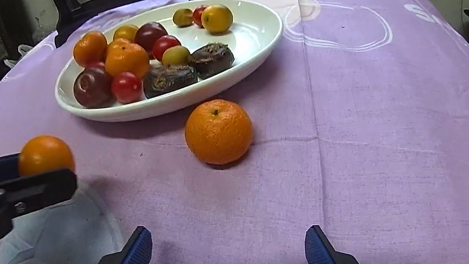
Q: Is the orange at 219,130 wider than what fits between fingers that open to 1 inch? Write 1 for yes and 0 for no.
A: 1
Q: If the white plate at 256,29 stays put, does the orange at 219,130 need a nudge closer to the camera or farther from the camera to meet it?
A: Farther.
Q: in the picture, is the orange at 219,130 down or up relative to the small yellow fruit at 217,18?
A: Down.
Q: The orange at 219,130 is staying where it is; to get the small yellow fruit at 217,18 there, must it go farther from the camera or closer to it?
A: Closer.
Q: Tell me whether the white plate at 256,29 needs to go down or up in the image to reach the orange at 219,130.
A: Down.
